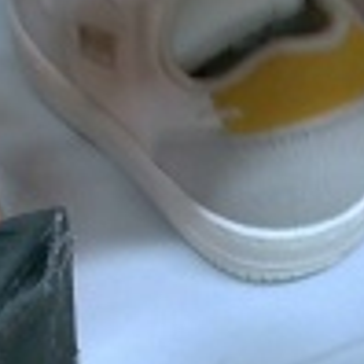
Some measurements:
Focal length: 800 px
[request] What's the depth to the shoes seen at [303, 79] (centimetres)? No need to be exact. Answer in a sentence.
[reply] The distance between the lens and the shoes seen at [303, 79] is 19 centimetres.
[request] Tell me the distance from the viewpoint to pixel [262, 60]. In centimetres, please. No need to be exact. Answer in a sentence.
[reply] Pixel [262, 60] is at a depth of 19 centimetres.
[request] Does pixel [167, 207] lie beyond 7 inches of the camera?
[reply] yes
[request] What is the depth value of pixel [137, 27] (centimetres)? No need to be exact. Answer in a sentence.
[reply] Relative to the camera, pixel [137, 27] sits at a depth of 21 centimetres.
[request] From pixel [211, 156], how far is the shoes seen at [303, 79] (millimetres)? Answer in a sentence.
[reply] A straight line from pixel [211, 156] to the shoes seen at [303, 79] would be 30 millimetres long.
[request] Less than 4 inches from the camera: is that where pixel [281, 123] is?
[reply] no
